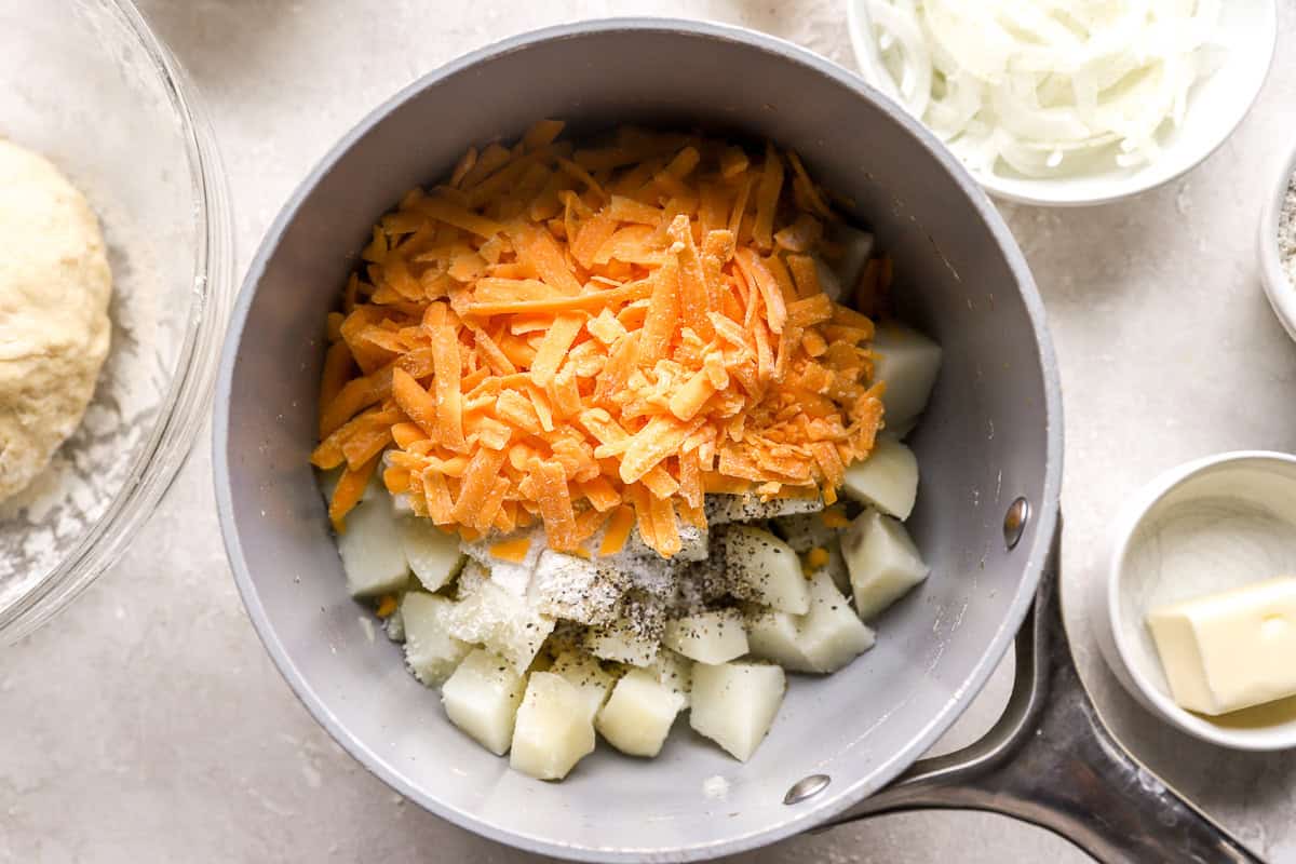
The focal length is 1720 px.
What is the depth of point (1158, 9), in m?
0.481
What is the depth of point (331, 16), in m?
0.502
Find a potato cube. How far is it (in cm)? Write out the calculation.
Location: (880, 563)
Edge pixels: (875, 511), (886, 608)
Size in the image = sqrt((886 - 875)**2 + (608 - 511)**2) = 98 px
True size ~ 2.7 cm
Depth = focal length * true size / size in the image = 1720 * 2.7 / 98 = 47.4 cm
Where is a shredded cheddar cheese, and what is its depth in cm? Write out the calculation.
Location: (598, 342)
Edge pixels: (323, 377), (875, 299)
Size in the image = sqrt((875 - 323)**2 + (377 - 299)**2) = 557 px
True size ~ 14.5 cm
Depth = focal length * true size / size in the image = 1720 * 14.5 / 557 = 44.8 cm
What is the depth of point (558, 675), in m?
0.460
